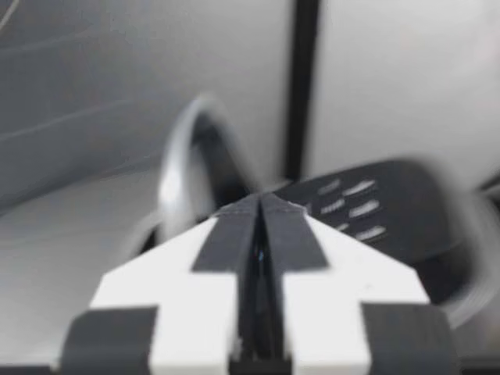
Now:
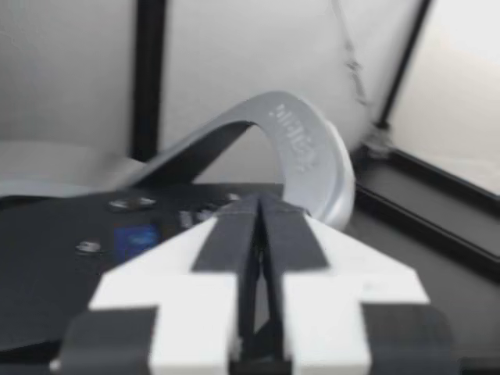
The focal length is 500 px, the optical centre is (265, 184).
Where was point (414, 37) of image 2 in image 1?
out of view
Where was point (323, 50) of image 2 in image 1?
[466, 74]
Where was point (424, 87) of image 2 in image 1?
out of view
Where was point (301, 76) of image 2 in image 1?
[442, 102]
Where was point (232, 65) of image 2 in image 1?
[371, 95]
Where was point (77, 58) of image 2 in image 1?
[233, 100]
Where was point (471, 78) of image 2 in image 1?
out of view
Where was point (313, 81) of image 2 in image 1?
[455, 105]
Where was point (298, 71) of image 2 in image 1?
[438, 97]
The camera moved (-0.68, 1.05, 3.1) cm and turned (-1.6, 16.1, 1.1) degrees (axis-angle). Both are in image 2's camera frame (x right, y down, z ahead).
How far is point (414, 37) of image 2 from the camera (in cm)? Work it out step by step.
In image 1: out of view, so can't triangulate
Estimated depth ≈ 74.2 cm
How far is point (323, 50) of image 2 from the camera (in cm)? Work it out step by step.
In image 1: (466, 74)
Lens distortion: small
Corrected for the turn = (466, 74) rotated by (1.6, -16.1, -1.1) degrees = (314, 65)
Disparity in y = 65 - 50 = 15 px
Pixels from centre = 65 - 184 = -119 px
Depth = (focal length · move down - pixels from centre · move ahead) / disparity = (500 · 1.05 - (-119) · 3.1) / 15 = (525 - (-368.9)) / 15 = 893.9 / 15 = 59.6 cm
